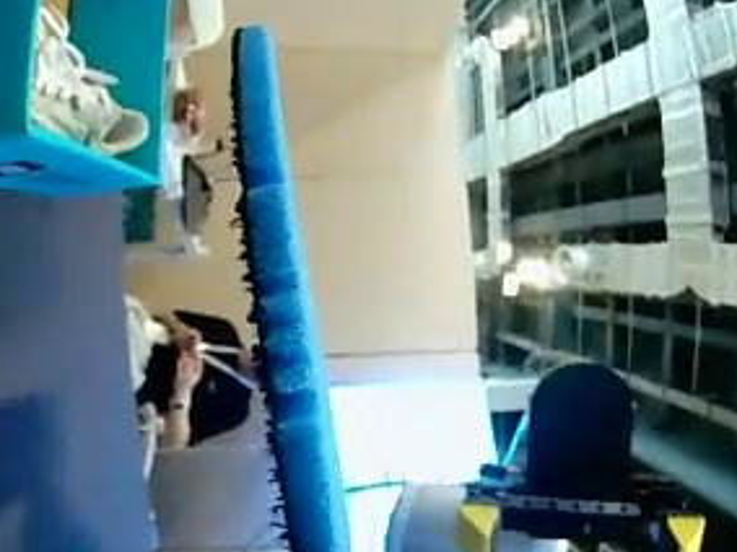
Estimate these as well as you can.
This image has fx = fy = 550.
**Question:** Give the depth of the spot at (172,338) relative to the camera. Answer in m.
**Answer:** About 1.76 m.

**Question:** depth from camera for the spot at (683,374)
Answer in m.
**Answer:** Approximately 4.79 m.

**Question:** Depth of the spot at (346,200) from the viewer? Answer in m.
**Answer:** 2.46 m from the camera.

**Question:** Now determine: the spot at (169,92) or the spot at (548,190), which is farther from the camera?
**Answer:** The spot at (548,190) is farther.

